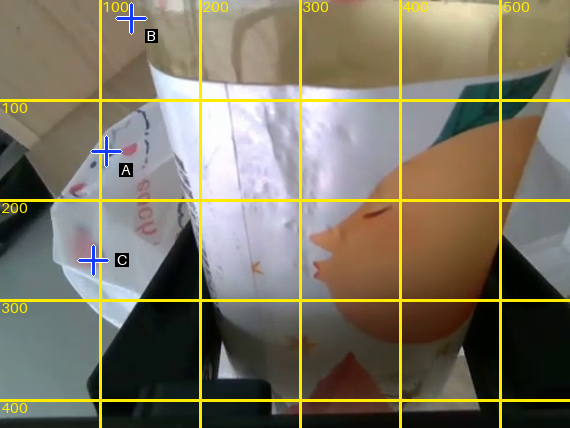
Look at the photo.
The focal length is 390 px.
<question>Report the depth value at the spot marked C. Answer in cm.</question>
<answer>Approximately 23.4 cm.</answer>
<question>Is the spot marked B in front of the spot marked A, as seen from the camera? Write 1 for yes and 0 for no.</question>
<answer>0</answer>
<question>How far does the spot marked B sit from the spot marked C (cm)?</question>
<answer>The distance is about 40.8 cm.</answer>
